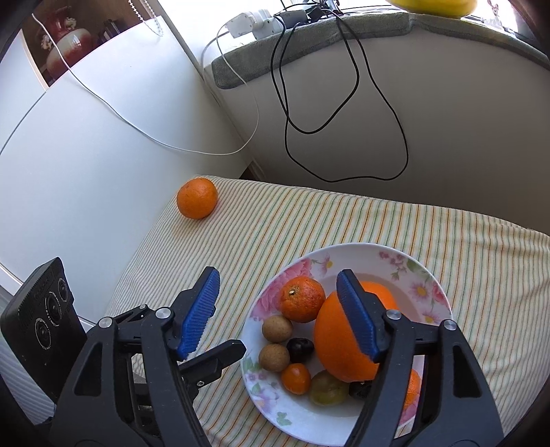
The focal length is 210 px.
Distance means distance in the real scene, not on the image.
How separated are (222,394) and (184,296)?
0.163 metres

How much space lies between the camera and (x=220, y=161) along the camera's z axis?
1.716ft

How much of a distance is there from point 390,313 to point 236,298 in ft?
0.617

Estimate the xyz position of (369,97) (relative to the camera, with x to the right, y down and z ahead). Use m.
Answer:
(0.154, -0.200, 0.287)

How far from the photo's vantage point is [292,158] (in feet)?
1.657

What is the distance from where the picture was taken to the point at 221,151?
517 millimetres

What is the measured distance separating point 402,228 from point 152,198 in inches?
17.53

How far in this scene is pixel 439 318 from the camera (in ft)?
0.361

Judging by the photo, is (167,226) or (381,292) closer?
(381,292)

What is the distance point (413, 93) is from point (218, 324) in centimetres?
42.2

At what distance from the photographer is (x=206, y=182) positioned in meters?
0.322

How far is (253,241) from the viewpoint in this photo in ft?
0.857

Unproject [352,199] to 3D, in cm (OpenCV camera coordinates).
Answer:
(9.1, -2.1, 24.1)

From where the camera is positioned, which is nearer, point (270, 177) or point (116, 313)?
point (116, 313)

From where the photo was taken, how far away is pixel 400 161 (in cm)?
35.9

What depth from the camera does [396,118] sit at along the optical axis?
0.293 meters

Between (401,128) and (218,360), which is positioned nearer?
(218,360)

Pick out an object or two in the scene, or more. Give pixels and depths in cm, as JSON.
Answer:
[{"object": "small orange tomato", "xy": [296, 378], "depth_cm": 12.8}, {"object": "green grape", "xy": [328, 390], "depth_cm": 11.1}, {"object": "tangerine", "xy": [301, 298], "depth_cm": 14.8}, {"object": "flowered white plate", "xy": [426, 275], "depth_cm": 13.1}, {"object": "dark plum", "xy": [300, 349], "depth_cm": 14.6}, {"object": "lone orange", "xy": [197, 198], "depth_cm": 30.5}]
